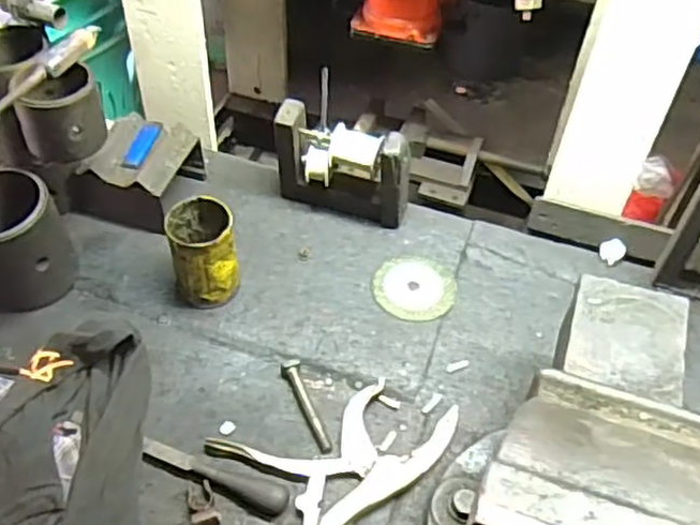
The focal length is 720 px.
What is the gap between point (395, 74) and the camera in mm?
2602

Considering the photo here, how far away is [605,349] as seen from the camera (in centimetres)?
65.7

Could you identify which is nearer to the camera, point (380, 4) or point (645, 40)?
point (645, 40)

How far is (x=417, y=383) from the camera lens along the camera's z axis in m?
0.801

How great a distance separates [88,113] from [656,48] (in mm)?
641

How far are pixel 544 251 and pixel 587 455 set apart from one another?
19.36 inches

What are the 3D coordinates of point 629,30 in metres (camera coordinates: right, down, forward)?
(0.320, -0.266, 0.848)

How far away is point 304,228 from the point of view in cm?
94.1

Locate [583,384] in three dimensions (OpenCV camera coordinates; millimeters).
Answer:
(187, 98, 591)

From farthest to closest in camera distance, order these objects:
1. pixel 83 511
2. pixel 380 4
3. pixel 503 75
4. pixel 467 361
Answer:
pixel 503 75, pixel 380 4, pixel 467 361, pixel 83 511

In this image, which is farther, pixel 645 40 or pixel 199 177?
pixel 199 177

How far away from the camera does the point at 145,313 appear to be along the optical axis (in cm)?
84.5

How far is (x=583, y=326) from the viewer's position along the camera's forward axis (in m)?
0.675

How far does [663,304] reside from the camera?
0.689 m

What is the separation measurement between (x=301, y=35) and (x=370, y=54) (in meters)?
0.255

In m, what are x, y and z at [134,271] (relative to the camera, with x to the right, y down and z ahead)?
(-0.265, 0.011, 0.878)

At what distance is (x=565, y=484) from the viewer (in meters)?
0.447

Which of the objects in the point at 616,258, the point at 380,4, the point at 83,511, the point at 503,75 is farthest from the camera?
the point at 503,75

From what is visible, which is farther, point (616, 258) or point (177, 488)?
point (616, 258)

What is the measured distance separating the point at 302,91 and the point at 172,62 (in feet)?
4.910

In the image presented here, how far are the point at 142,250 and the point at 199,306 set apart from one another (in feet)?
0.421

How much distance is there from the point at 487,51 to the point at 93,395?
210.3cm

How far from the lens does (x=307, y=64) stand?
8.387ft
